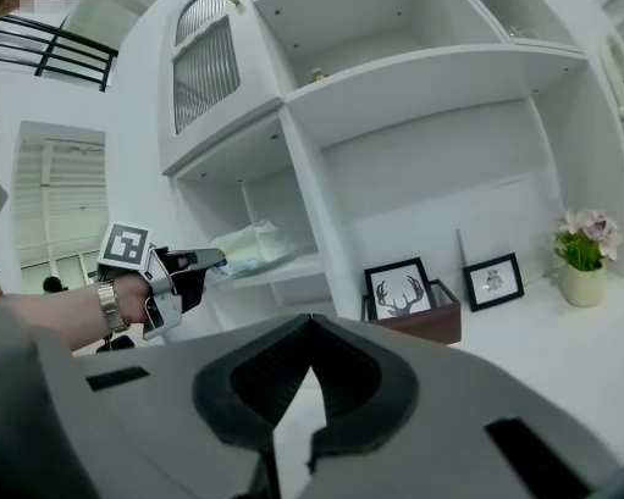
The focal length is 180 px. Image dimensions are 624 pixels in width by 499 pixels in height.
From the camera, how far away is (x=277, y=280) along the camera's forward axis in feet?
0.989

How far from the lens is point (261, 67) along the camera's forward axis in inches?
7.99

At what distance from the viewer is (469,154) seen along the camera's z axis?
0.343 metres

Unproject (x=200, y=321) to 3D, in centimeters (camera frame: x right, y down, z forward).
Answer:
(-48.0, 32.3, 72.1)

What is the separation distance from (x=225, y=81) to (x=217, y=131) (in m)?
0.101

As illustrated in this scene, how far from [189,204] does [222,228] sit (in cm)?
10.3

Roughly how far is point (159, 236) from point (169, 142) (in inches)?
26.34

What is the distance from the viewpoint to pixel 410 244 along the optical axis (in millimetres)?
444

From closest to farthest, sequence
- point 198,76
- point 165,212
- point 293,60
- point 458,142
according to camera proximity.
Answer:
point 198,76, point 458,142, point 293,60, point 165,212

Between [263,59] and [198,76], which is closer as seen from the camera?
[263,59]

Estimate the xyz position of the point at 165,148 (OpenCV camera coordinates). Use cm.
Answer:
(-31.1, -20.4, 29.2)

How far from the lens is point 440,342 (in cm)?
31.7

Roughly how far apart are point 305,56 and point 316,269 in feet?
1.989

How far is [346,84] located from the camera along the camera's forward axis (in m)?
0.204

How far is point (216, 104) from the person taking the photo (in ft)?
0.781

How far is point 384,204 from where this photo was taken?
0.441 m

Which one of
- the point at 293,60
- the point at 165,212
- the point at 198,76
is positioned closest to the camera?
the point at 198,76

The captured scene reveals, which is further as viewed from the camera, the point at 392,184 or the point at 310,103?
the point at 392,184

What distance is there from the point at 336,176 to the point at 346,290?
0.306m

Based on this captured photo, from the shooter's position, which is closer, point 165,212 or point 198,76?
point 198,76

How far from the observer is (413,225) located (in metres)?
0.431

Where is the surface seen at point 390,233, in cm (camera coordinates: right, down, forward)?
(20.2, -3.9, 45.4)

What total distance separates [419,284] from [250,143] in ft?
1.560
